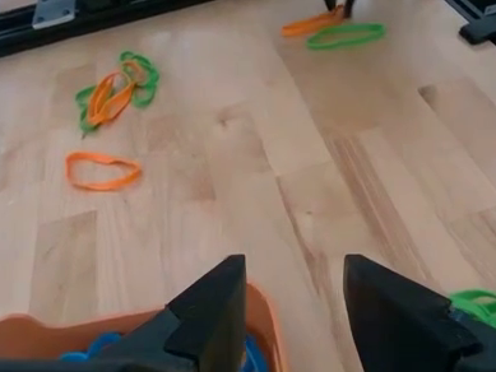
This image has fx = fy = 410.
- lateral offset of the orange basket at (17,338) from the gripper fingers?
[A] left 136 mm
[B] right 136 mm
- A
- Along the direction of approach, how far does the orange basket at (17,338) lie ahead of the tips?
[A] 79 mm
[B] 224 mm
[C] 47 mm
[D] 133 mm
- A
- How far above or below the gripper's pointing line is the orange basket at (17,338) in the wrist camera image?
[A] up 80 mm
[B] down 80 mm
- B
